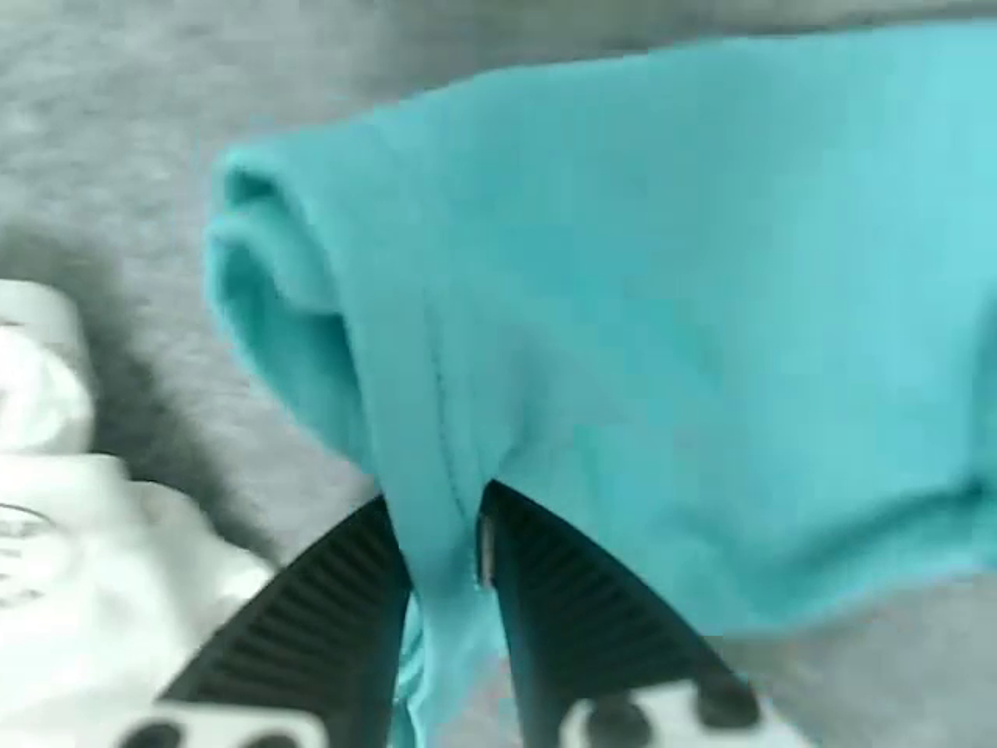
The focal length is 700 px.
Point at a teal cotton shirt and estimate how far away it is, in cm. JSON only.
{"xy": [670, 292], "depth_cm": 15.6}
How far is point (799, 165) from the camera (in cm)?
14.6
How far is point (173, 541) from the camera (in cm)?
17.5
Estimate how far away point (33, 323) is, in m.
0.16
